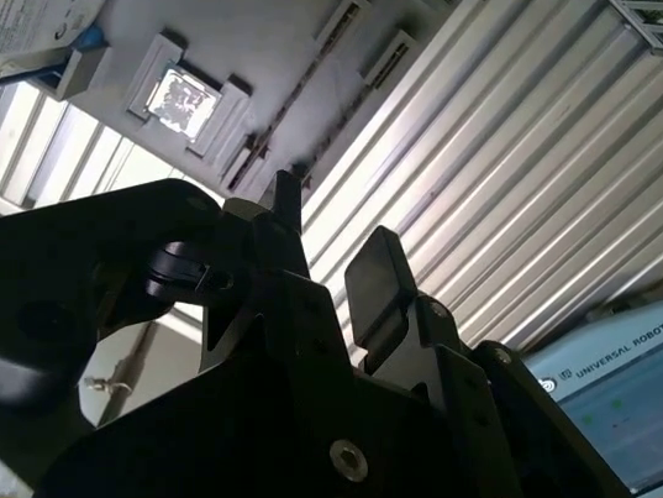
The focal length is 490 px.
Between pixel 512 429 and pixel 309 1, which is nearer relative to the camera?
pixel 512 429

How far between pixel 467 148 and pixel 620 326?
185 millimetres

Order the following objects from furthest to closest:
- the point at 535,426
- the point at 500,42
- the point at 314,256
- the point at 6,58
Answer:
the point at 314,256 > the point at 500,42 > the point at 6,58 > the point at 535,426

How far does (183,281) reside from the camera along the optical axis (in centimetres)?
9.8

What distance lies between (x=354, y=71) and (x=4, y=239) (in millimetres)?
262

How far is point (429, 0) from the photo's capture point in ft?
0.929

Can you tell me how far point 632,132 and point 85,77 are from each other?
0.360m

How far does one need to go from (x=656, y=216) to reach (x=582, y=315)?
3.79 inches

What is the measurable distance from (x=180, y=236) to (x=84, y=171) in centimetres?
28.6

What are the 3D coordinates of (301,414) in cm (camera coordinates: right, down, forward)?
(-0.4, 2.2, 6.6)

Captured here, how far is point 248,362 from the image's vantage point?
0.265 feet

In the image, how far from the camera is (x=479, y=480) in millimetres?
69

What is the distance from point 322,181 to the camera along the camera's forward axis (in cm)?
34.0

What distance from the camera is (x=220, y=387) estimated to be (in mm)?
74

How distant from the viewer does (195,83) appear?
0.293 metres

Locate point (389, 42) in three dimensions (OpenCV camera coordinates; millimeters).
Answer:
(35, -125, 295)

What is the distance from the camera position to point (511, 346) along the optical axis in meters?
0.424

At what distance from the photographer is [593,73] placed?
1.040 feet

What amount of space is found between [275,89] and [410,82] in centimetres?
8.7

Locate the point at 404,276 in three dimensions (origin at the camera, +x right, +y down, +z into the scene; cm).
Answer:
(1.9, 0.7, 13.0)

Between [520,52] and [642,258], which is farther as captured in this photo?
[642,258]

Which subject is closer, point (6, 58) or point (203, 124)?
point (6, 58)

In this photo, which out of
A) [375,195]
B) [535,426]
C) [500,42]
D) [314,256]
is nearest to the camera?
[535,426]
